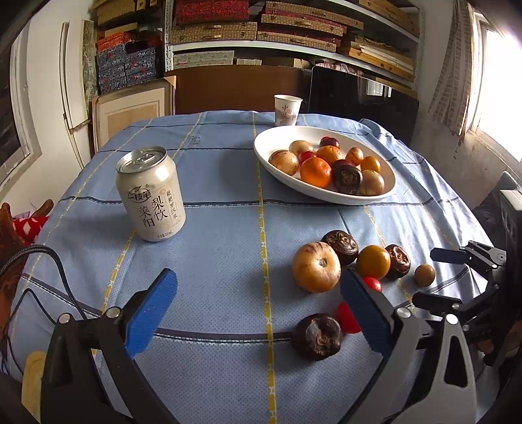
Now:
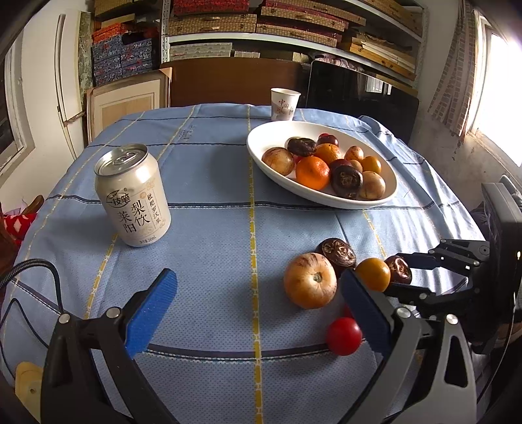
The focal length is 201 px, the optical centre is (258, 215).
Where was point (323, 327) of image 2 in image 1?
[329, 310]
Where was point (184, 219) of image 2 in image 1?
[198, 217]
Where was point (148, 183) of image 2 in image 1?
[167, 181]
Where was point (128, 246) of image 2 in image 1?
[145, 241]
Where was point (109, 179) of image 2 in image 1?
[130, 176]
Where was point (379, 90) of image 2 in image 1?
[380, 93]
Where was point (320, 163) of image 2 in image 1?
[323, 163]
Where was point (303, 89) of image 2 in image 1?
[305, 94]
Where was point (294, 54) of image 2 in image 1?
[295, 60]
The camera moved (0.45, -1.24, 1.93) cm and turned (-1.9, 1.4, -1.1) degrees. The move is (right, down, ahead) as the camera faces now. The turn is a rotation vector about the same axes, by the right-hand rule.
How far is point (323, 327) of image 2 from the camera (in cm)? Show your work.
Match in image 1: (329, 310)
Lens distortion: too large to triangulate
Depth ≈ 14.5 cm
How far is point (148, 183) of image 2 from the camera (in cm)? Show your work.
Match in image 1: (167, 181)
Lens distortion: too large to triangulate
Depth ≈ 14.8 cm
